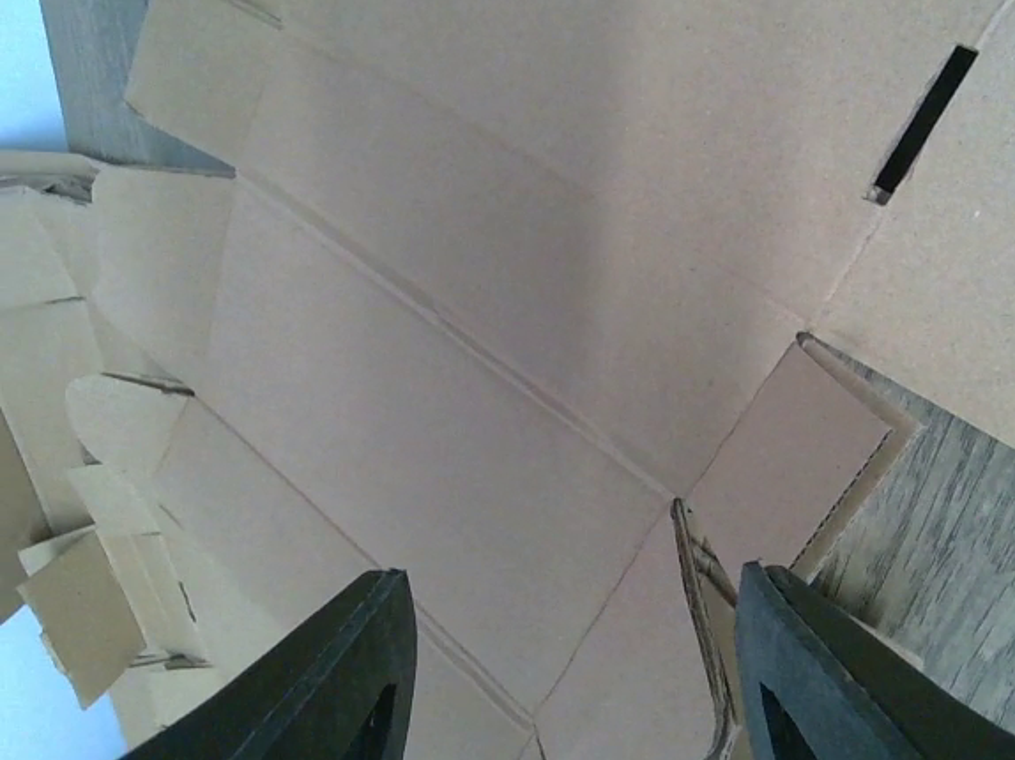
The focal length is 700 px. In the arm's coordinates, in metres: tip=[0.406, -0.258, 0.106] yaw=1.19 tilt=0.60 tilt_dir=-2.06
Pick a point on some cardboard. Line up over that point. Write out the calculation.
Cardboard: at (76, 587)
Spot straight below the gripper: (753, 422)
Gap right in the picture ≈ -0.366 m
Gap up in the picture ≈ -0.192 m
Picture right, in the arm's axes = (cos(yaw), sin(yaw)) = (cos(1.19), sin(1.19)) = (0.372, 0.928)
Picture up, in the arm's axes = (-sin(yaw), cos(yaw)) = (-0.928, 0.372)
Move = gap right · picture right + gap up · picture up = -0.366 · (0.372, 0.928) + (-0.192) · (-0.928, 0.372) = (0.042, -0.411) m
Goal = tip + move = (0.406, -0.258) + (0.042, -0.411) = (0.448, -0.669) m
Length of the move = √(0.042² + (-0.411)²) = 0.413 m
Lined up before moving (within 0.02 m)? 0.413 ≥ 0.02, so no
